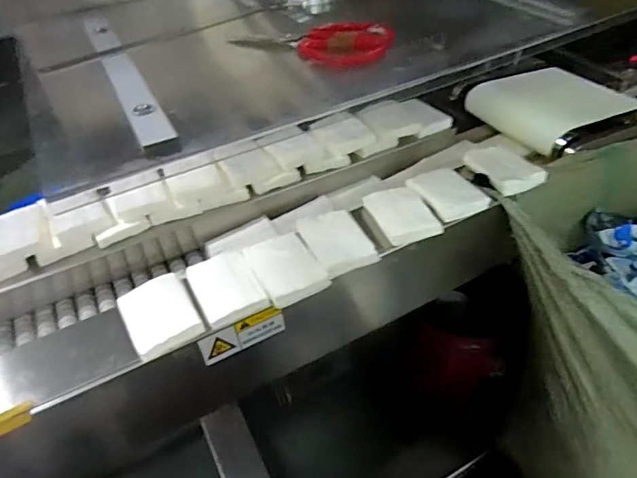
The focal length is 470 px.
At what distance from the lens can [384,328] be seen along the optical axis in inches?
53.96

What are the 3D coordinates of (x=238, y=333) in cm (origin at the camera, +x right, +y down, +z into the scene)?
(-9.5, 11.2, 55.9)

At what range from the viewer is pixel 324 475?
1274mm

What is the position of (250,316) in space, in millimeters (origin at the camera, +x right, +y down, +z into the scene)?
(-79, 89, 549)

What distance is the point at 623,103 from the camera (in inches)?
33.34

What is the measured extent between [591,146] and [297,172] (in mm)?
455

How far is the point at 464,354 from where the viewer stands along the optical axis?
1.277m

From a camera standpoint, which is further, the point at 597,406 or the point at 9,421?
the point at 597,406

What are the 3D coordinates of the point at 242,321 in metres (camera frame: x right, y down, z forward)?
(-0.089, 0.097, 0.554)

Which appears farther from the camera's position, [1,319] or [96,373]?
[1,319]

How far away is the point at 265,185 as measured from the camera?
0.726 meters

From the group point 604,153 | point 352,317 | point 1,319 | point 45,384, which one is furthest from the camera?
point 352,317

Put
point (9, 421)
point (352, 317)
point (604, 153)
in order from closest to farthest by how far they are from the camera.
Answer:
point (9, 421) < point (604, 153) < point (352, 317)

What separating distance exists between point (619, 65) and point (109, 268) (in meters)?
0.944

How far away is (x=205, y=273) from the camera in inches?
22.76

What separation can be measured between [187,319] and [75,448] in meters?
0.555

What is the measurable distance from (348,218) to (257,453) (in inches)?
34.42

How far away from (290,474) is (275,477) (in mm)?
43

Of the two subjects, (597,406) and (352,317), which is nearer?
(597,406)

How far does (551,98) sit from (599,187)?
0.212m

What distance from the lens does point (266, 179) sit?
2.385ft

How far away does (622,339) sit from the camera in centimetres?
70.3

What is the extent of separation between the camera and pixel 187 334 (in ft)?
1.707
